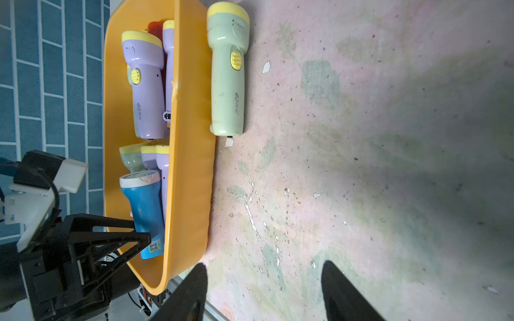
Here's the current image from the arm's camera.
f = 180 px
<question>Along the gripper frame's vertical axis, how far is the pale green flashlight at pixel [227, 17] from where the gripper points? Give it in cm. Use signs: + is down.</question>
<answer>-13.2</answer>
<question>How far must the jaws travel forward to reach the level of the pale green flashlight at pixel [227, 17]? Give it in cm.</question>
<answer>16.0</answer>
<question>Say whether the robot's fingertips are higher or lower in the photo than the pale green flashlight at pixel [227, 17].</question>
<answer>Lower.</answer>
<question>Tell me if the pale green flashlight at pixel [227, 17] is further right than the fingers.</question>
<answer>No.</answer>
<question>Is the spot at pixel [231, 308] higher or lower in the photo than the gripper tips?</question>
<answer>Lower.</answer>
